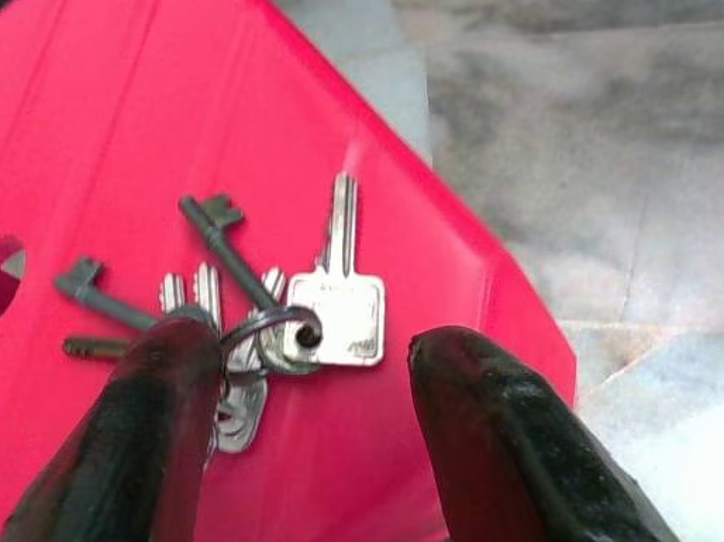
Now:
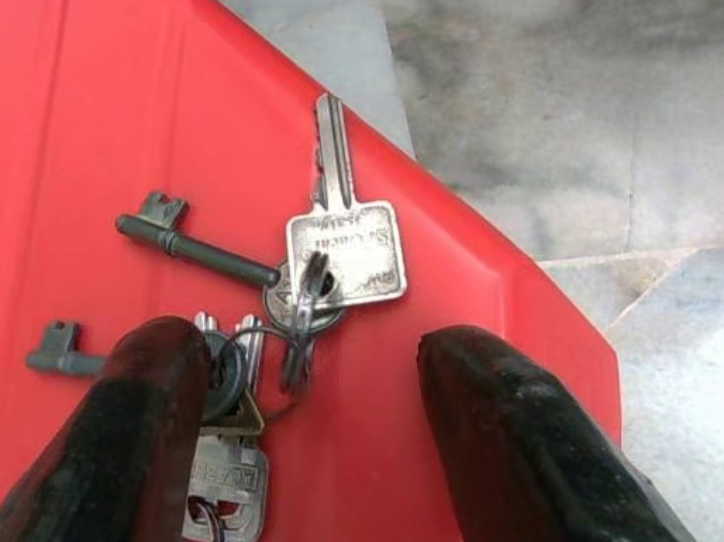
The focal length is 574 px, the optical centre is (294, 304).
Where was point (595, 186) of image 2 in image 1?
[599, 256]
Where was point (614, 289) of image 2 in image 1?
[604, 355]
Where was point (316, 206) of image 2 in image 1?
moved
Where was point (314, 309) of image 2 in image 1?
moved
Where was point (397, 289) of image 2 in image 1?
moved
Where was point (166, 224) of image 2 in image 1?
moved
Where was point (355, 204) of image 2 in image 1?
moved
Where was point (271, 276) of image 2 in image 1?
moved
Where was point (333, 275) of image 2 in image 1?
moved
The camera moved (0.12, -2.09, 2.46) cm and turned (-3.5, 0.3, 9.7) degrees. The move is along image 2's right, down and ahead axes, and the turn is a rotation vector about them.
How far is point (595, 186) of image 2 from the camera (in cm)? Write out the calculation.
In image 1: (599, 256)
Lens distortion: small
Corrected for the turn = (599, 256) rotated by (3.5, -0.3, -9.7) degrees = (583, 170)
Parallax in y = 170 - 186 = -16 px
Pixels from centre = 170 - 304 = -134 px
Depth = (focal length * move down - pixels from centre * move ahead) / parallax = (574 * (-2.09) - (-134) * 2.46) / (-16) = (-1199.66 - (-329.64)) / (-16) = -870.02 / (-16) = 54.4 cm
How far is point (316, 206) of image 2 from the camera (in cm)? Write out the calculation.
In image 1: it moved, so can't triangulate
Estimated depth: about 12.2 cm
